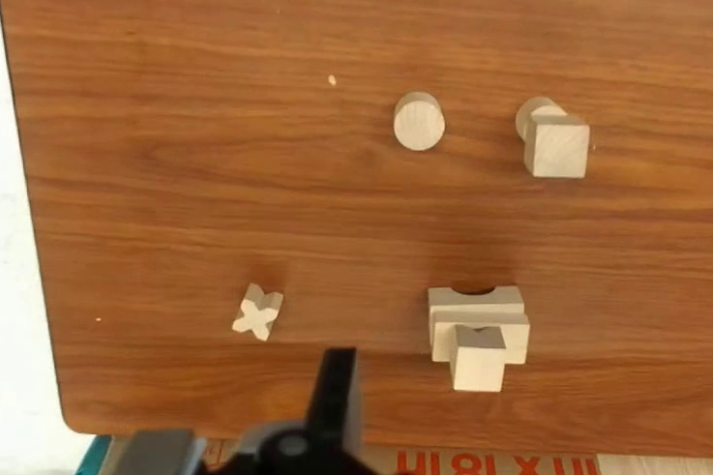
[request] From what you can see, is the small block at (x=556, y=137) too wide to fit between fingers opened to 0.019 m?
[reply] Yep.
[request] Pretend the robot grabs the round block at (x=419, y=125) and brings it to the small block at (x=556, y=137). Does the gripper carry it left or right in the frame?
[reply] right
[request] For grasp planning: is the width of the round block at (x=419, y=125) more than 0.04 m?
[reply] Nope.
